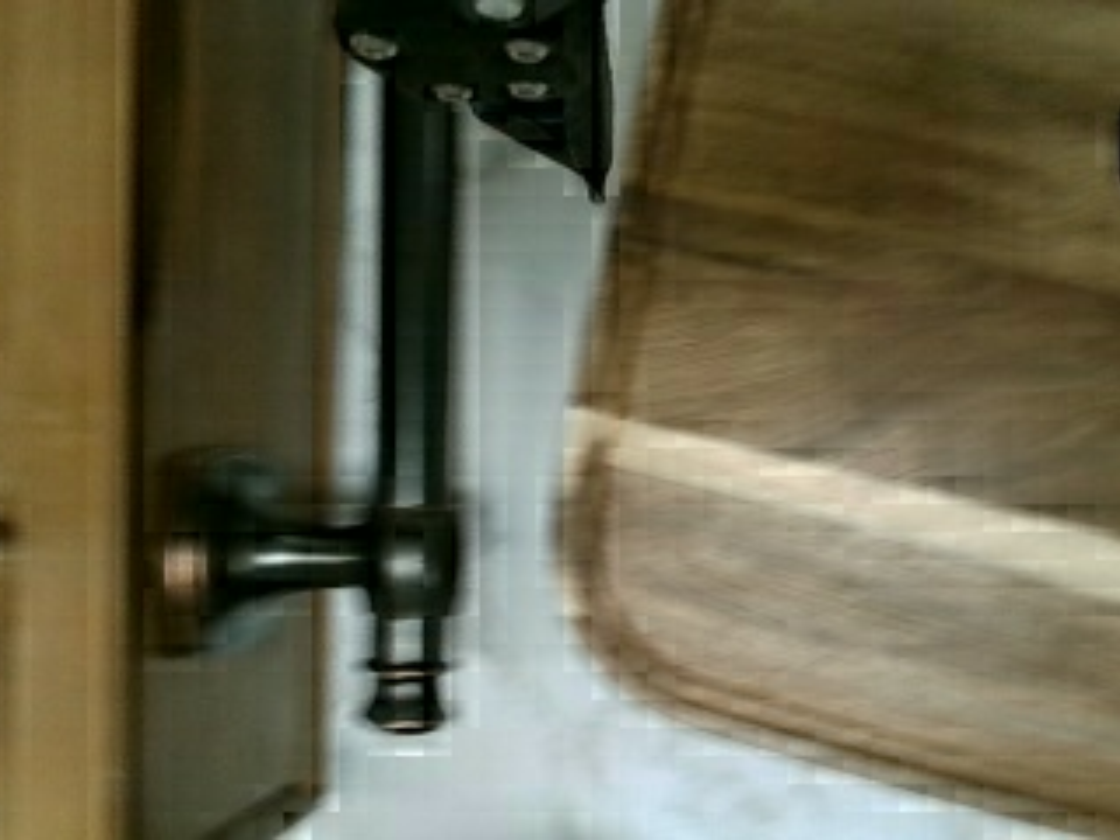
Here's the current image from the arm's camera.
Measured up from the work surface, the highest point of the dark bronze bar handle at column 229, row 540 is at 102 mm.
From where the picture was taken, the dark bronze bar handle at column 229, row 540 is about 262 mm away.
